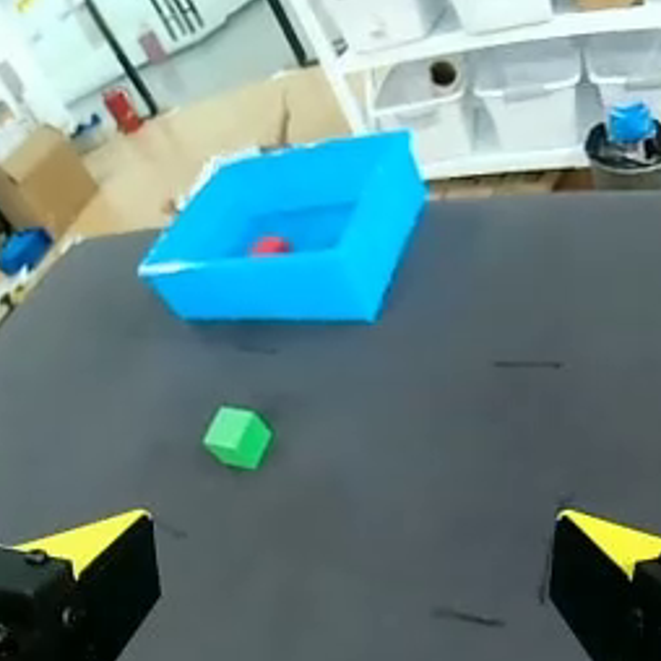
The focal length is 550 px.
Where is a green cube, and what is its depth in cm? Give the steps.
Position in the image: (240, 438)
Endpoints: (209, 423), (267, 452)
Size in the image = √((267 - 209)² + (452 - 423)²) = 65 px
Actual size ≈ 4.5 cm
Depth = focal length · actual size / size in the image = 550 · 4.5 / 65 = 38.1 cm
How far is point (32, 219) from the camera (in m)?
2.981
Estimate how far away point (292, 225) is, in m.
0.554
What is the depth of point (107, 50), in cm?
363.8
